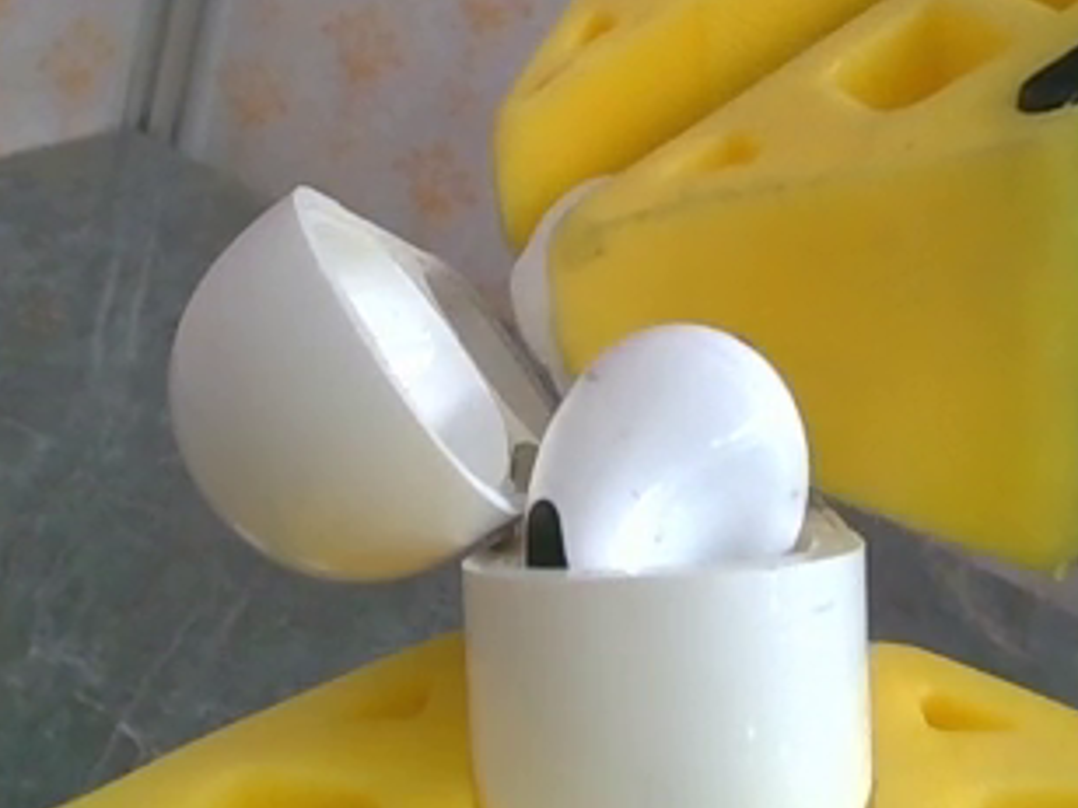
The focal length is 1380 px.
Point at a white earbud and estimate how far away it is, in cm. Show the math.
Location: (670, 466)
Opposite edges: (540, 449), (806, 449)
Size in the image = 806 − 540 = 266 px
Real size ≈ 1.4 cm
Distance from the camera = focal length × real size / size in the image = 1380 × 1.4 / 266 = 7.3 cm
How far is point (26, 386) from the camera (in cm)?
58.9
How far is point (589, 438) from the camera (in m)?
0.07
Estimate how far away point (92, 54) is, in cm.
84.1
